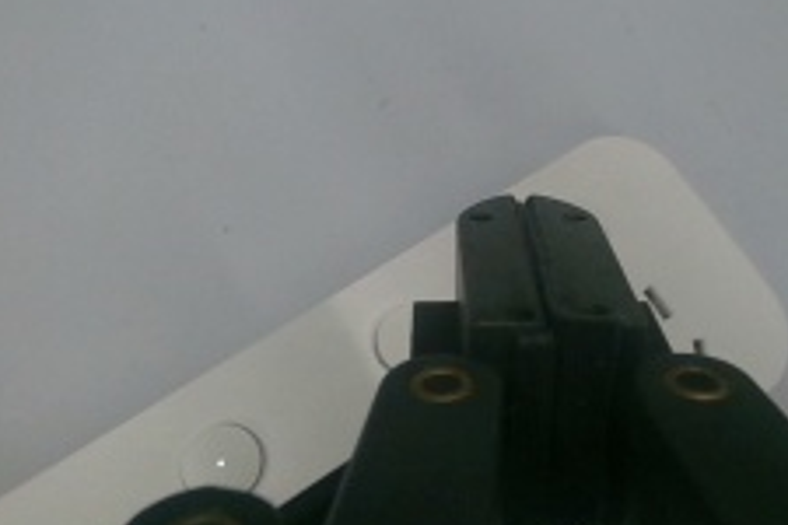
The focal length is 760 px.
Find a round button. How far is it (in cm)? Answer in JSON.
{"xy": [218, 463], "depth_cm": 14.3}
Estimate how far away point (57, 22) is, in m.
0.20
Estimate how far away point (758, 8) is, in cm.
24.3
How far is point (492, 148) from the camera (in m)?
0.21
